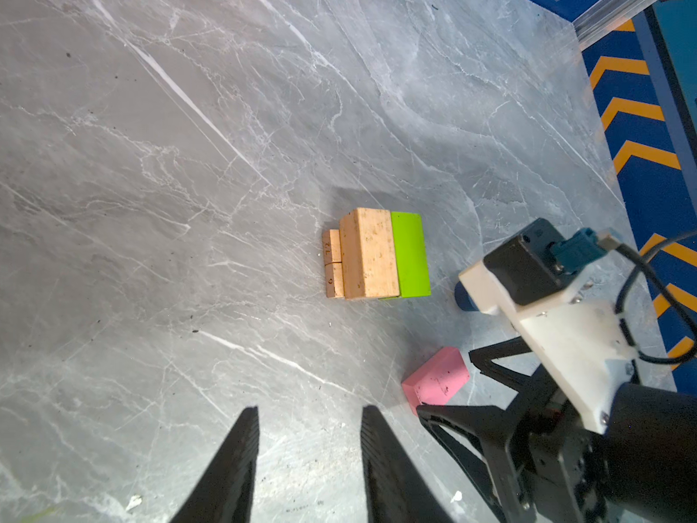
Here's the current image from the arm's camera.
From the camera, how far is the tan bar at [370, 258]?
[A] 2.8 cm
[B] 5.5 cm
[C] 10.7 cm
[D] 20.9 cm
D
Depth estimate for the lime-green bar at [410, 256], please.
[A] 22.8 cm
[B] 34.8 cm
A
in the picture how much farther away the spot at [587, 209] is than the spot at [322, 305]
[A] 90.6 cm
[B] 24.6 cm
[C] 47.2 cm
B
Does the spot at [615, 154] appear deeper in the image than the spot at [532, 389]?
[A] Yes
[B] No
A
Compare the depth of the spot at [618, 207] and the spot at [406, 432]; which is closer to the camera?
[A] the spot at [406, 432]
[B] the spot at [618, 207]
A
From this vantage point, how far off is the spot at [384, 324]?
[A] 11.9 cm
[B] 26.0 cm
B
